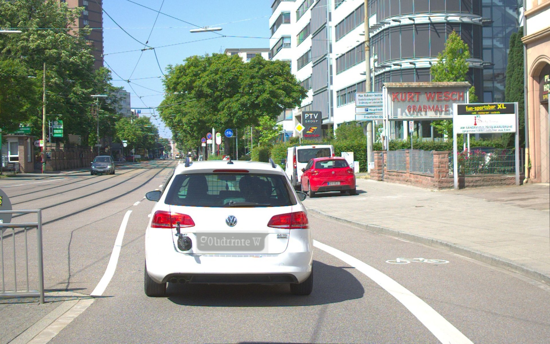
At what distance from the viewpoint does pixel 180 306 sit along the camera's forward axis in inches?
380

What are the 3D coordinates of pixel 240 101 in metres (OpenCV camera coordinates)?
(-2.38, -4.76, 70.58)

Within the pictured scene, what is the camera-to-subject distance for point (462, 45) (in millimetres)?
65647

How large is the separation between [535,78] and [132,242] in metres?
20.2

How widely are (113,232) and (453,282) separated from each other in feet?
31.9

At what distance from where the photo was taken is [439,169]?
114ft

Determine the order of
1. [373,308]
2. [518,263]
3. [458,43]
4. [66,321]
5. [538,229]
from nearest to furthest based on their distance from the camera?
[66,321] < [373,308] < [518,263] < [538,229] < [458,43]

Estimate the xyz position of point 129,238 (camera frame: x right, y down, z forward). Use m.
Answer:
(-2.63, 1.27, 18.00)

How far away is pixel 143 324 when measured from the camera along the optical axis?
8690 millimetres

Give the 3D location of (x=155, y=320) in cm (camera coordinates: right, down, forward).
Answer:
(-107, 137, 892)

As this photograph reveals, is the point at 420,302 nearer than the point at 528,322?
No

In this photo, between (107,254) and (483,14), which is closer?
(107,254)

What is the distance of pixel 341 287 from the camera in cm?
1127

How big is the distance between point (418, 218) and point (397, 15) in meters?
51.0

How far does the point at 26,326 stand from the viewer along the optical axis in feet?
28.1

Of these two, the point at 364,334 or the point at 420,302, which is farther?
the point at 420,302

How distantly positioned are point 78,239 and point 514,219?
8.68 m

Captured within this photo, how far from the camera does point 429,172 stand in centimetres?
3651

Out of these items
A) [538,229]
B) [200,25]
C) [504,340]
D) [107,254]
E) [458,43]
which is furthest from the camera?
[458,43]

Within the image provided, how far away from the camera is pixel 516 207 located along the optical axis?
22937 mm

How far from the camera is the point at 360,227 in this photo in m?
21.0

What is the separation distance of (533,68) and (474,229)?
1723 cm

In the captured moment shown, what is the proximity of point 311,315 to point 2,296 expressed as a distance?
10.3 feet
